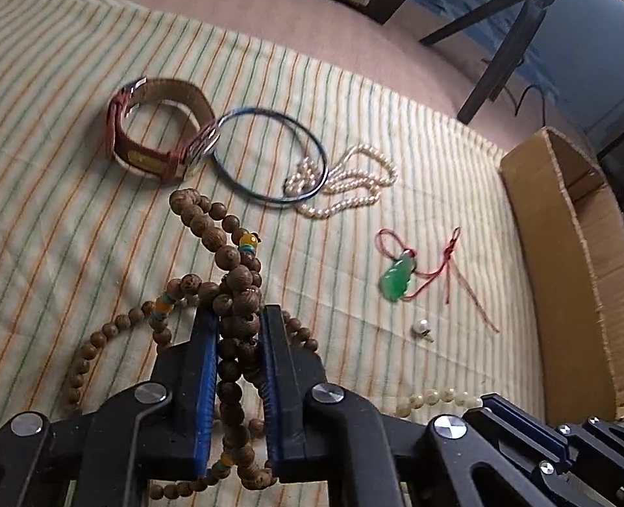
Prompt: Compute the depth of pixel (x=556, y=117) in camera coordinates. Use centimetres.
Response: 58.1

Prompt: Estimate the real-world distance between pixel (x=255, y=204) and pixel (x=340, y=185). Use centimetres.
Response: 6.0

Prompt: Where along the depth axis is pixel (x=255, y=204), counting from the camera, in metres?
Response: 0.206

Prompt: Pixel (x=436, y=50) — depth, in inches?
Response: 17.0

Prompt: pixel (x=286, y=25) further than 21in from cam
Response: No.

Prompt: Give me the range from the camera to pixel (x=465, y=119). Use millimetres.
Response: 379

